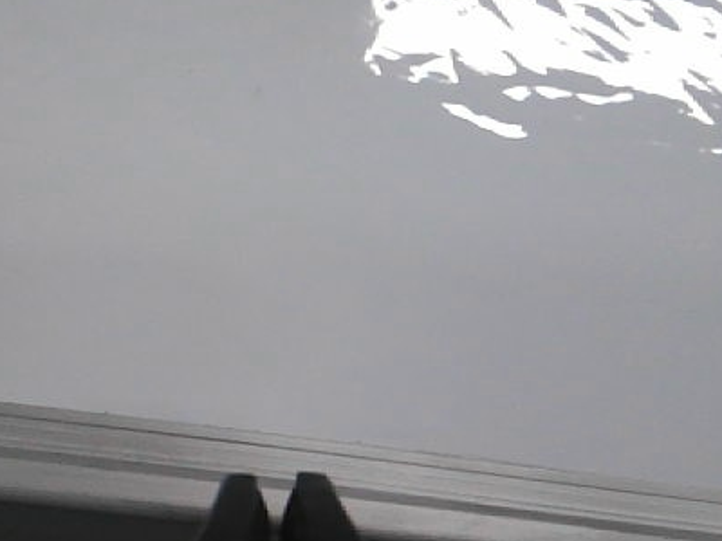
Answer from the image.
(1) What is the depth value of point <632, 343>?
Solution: Roughly 21 cm from the viewpoint.
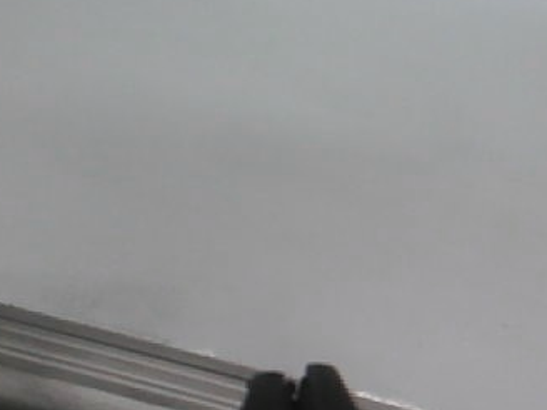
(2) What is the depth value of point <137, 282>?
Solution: Roughly 19 cm from the viewpoint.
